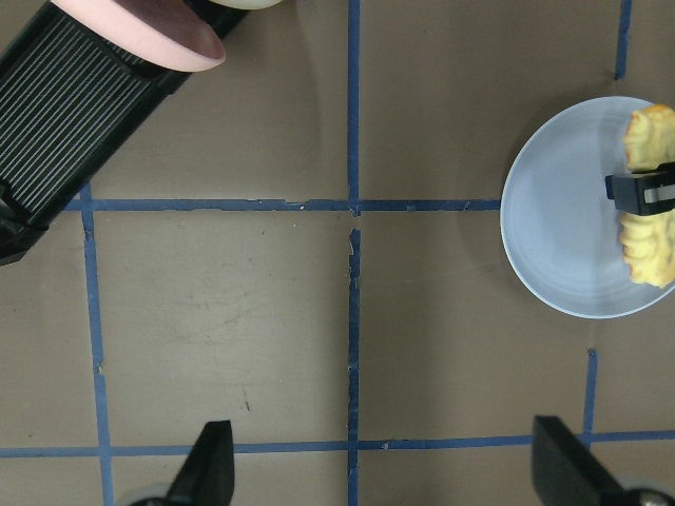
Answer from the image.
How far into the scene is the spot at pixel (572, 250), counting from the camera in mm?
About 469 millimeters
Which is the more faraway one, the spot at pixel (582, 447) or the spot at pixel (365, 230)?
The spot at pixel (365, 230)
distance the spot at pixel (449, 231) and the spot at pixel (139, 281)
[mm]
About 293 millimeters
How far into the scene is the spot at pixel (449, 231), counting from the camera in mm?
About 462 millimeters
How far from the camera would you say the spot at pixel (139, 281) is in mm?
About 452 millimeters
So how far is the spot at pixel (365, 230) from the spot at pixel (404, 73) in mm?
About 145 millimeters
